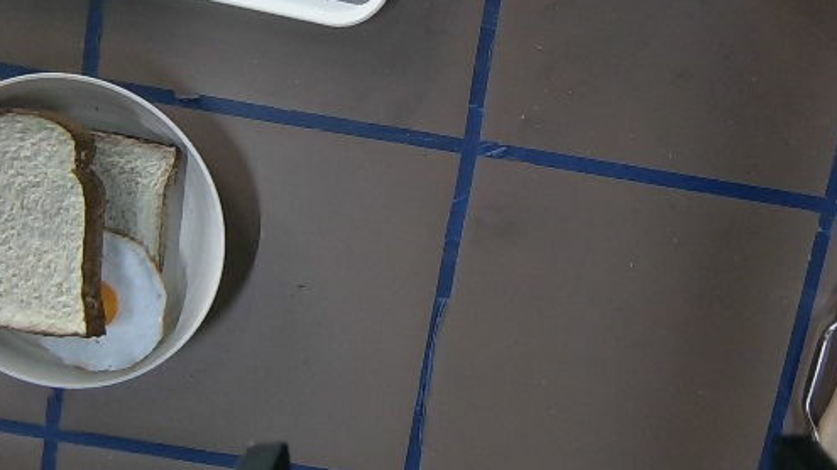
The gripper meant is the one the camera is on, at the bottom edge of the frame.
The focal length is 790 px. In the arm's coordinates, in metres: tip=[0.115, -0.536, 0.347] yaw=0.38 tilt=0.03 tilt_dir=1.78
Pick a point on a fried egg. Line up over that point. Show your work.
Fried egg: at (134, 295)
Spot straight below the gripper: (484, 216)
Gap right in the image ~ -0.221 m
Gap up in the image ~ -0.042 m
Image right, in the arm's axes = (cos(yaw), sin(yaw)) = (cos(0.38), sin(0.38)) = (0.929, 0.371)
Image up, in the arm's axes = (-sin(yaw), cos(yaw)) = (-0.371, 0.929)
Move = gap right * image right + gap up * image up = -0.221 * (0.929, 0.371) + (-0.042) * (-0.371, 0.929) = (-0.190, -0.121) m
Goal = tip + move = (0.115, -0.536) + (-0.190, -0.121) = (-0.075, -0.657) m
Length of the move = sqrt((-0.190)**2 + (-0.121)**2) = 0.225 m
Lined up before the move (within 0.02 m)? 0.225 >= 0.02, so no
